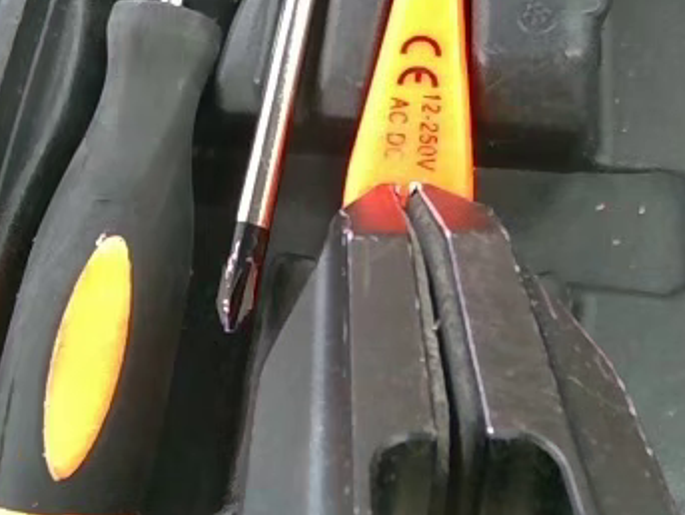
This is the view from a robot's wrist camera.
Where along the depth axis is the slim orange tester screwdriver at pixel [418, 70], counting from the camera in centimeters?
Estimated at 11.2cm.
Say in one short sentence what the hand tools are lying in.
The tools are lying in a black moulded case.
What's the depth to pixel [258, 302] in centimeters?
I'd say 11.9cm.
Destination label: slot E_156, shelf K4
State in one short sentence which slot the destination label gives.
The label gives slot E_156.
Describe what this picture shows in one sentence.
A dark gripper's jaws reach toward an orange printed tool handle in a black moulded case, with a screwdriver shaft and a black handle with an orange oval to the left.
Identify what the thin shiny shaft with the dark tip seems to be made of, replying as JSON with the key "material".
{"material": "metal"}
